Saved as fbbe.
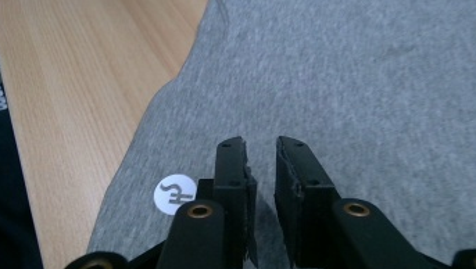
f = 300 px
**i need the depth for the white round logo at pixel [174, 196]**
It's about 10.0cm away.

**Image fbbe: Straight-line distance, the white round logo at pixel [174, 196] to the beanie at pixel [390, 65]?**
It comes to 12.1cm.

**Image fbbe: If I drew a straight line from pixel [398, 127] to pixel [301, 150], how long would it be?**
It comes to 5.6cm.

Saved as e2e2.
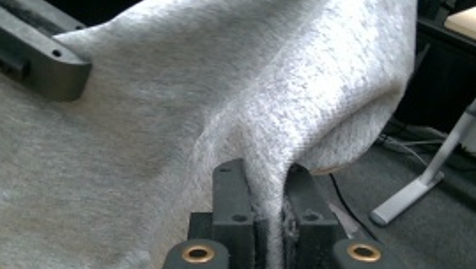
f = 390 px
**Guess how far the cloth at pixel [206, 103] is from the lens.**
Maybe 16.3cm.

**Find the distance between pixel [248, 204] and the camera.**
It's 8.3cm away.

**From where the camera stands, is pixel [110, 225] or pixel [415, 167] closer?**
Pixel [110, 225] is the nearer one.

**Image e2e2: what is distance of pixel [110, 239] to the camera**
That's 18.4cm.

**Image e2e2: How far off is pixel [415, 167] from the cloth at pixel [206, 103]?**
They're about 179.9cm apart.

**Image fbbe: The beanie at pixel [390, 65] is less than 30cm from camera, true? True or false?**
true

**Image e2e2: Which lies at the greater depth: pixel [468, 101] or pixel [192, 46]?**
Pixel [468, 101] is the farther one.

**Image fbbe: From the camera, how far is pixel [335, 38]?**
Roughly 16.6cm.

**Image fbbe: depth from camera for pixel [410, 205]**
Roughly 9.7cm from the viewpoint.

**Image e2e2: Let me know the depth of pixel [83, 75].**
Its depth is about 15.3cm.

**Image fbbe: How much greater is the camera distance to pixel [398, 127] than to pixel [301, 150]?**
Estimated 3.2cm.

